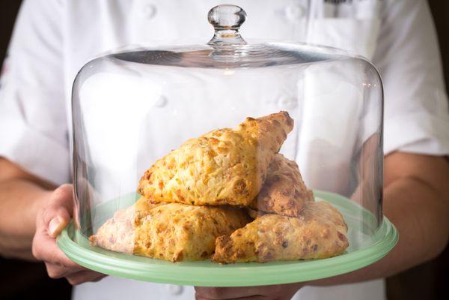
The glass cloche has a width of 0.259 meters.
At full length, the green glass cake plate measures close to 0.266 meters.
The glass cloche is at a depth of 0.753 meters.
